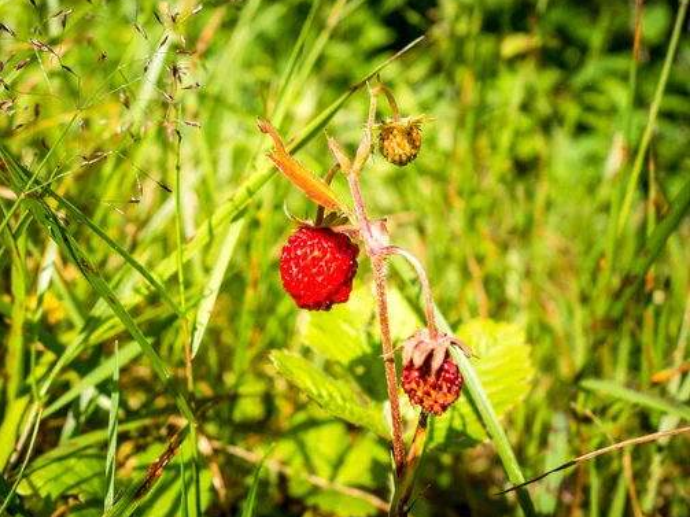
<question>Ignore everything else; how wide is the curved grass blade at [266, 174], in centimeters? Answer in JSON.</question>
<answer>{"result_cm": 0.3}</answer>
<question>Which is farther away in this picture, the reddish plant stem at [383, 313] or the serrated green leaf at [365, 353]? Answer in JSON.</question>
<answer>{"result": "serrated green leaf"}</answer>
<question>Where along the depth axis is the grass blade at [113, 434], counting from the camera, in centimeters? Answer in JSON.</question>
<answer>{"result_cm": 16.5}</answer>
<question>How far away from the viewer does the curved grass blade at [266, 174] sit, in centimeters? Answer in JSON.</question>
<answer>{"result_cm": 19.3}</answer>
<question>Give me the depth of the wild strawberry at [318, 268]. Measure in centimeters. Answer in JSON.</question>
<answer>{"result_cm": 16.4}</answer>
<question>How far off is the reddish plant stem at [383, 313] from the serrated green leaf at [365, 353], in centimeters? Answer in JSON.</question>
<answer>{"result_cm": 4.4}</answer>
